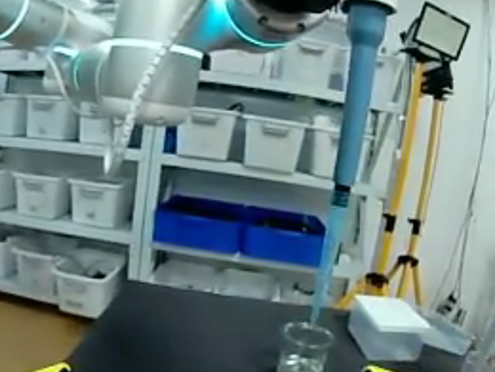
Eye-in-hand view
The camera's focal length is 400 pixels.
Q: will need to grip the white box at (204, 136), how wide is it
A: roughly 24.5 centimeters
